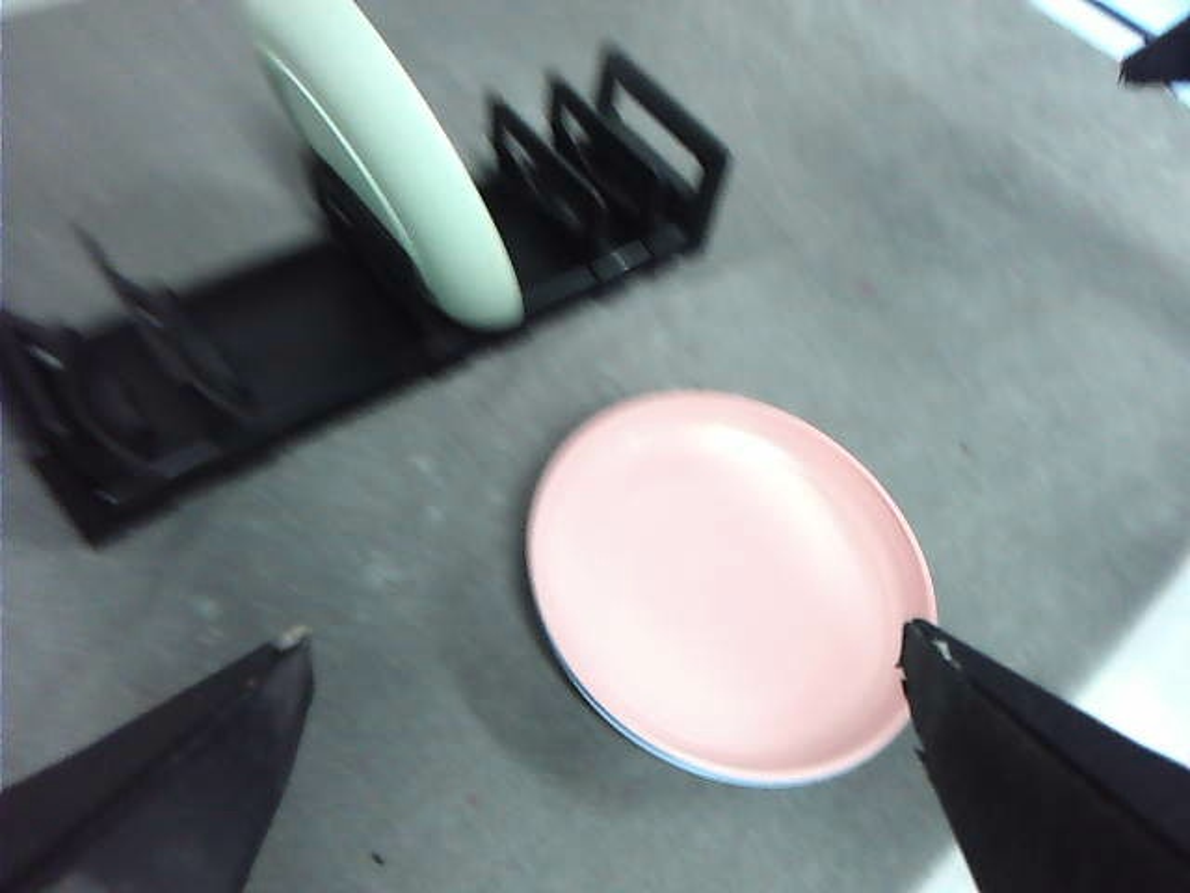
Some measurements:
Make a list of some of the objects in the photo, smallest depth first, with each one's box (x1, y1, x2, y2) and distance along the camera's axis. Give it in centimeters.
1. light green plate: [244, 0, 522, 329], 34.0 cm
2. black dish rack: [0, 50, 729, 541], 43.2 cm
3. pink plate: [528, 393, 935, 787], 43.6 cm

